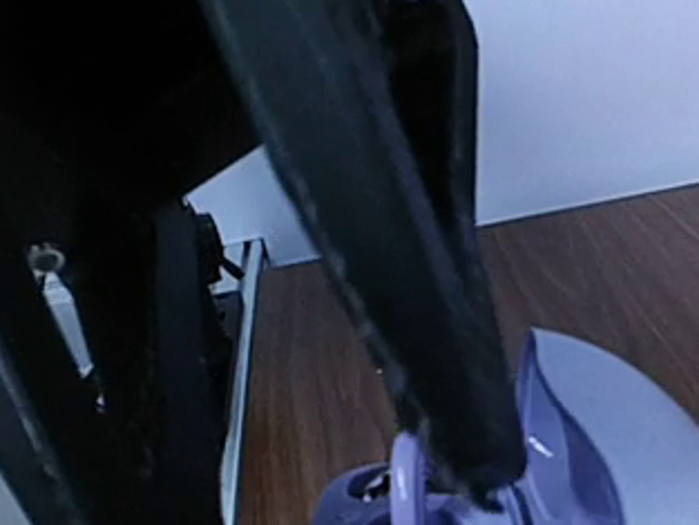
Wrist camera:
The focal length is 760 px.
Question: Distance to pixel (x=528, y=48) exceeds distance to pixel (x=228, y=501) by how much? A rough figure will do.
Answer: 24 centimeters behind.

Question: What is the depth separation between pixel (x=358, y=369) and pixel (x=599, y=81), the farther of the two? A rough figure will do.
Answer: It's 16 centimeters farther away.

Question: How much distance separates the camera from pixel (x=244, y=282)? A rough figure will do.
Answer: Roughly 73 centimeters from the viewpoint.

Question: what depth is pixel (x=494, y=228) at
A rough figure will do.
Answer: Roughly 72 centimeters from the viewpoint.

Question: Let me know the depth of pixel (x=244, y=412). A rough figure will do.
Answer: I'd estimate 55 centimeters.

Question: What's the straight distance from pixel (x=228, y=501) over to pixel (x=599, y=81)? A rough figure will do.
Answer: About 54 centimeters, straight-line.

